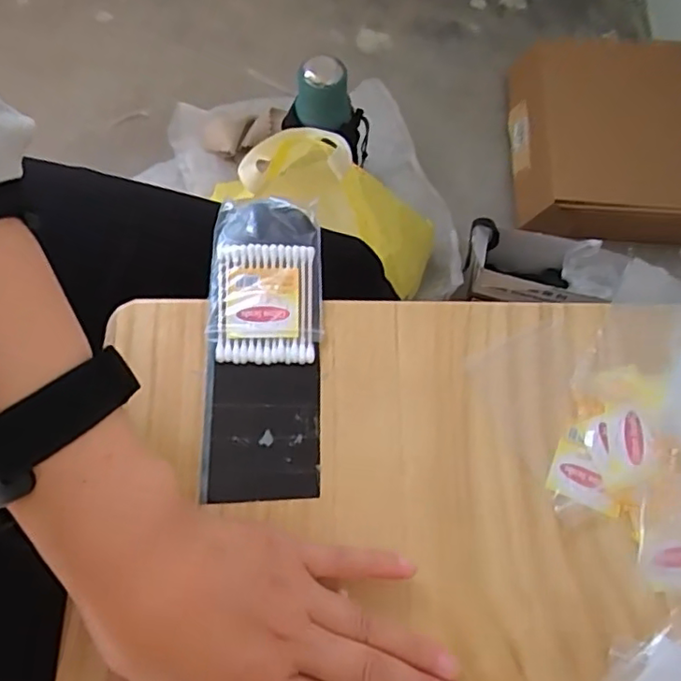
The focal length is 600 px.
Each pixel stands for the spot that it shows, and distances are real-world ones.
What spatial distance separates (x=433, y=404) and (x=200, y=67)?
3.356ft

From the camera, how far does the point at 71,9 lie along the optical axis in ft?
4.120

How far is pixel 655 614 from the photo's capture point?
0.291 metres

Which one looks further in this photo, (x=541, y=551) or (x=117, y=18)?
(x=117, y=18)

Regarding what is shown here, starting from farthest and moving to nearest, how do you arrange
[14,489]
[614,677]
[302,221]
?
1. [302,221]
2. [614,677]
3. [14,489]

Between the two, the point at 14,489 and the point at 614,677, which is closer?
the point at 14,489

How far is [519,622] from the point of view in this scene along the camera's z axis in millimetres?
290

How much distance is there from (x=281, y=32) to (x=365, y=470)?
110.6cm

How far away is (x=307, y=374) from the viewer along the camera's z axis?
33.3 centimetres

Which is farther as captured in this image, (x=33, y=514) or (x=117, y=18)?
(x=117, y=18)

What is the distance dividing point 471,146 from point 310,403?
3.731ft

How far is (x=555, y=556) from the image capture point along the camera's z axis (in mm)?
302

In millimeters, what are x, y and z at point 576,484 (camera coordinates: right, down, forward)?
(124, 75, 317)

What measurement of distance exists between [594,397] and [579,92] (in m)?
1.099

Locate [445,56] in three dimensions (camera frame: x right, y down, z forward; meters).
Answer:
(0.206, -0.557, 1.184)

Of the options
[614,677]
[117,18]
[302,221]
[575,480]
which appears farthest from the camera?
[117,18]

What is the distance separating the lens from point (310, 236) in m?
0.363

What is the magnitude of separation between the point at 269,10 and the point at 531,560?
1173 millimetres

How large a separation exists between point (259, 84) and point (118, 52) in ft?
1.047

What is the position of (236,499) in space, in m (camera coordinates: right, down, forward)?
(-0.052, 0.080, 0.302)

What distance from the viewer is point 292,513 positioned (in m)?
0.302

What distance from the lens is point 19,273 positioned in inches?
8.77

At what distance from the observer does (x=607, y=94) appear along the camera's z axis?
124.3cm
